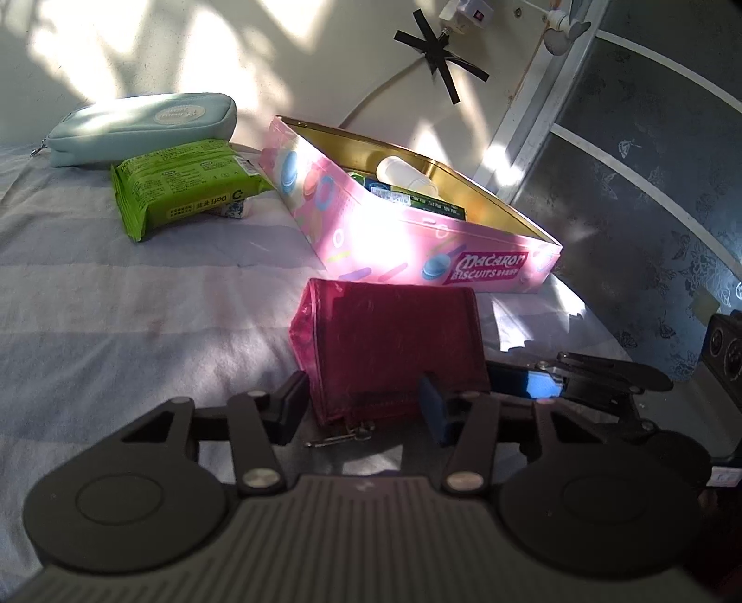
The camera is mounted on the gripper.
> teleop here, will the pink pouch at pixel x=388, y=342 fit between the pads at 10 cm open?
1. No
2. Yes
2.
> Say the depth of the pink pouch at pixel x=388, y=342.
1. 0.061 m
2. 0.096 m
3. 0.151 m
3.
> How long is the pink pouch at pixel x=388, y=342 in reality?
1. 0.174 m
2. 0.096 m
2.
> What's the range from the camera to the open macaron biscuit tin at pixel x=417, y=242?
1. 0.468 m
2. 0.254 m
2.
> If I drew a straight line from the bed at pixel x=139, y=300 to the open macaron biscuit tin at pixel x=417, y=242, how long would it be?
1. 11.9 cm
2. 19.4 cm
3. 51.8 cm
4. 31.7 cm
2.
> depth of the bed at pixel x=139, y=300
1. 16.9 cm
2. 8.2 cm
1.
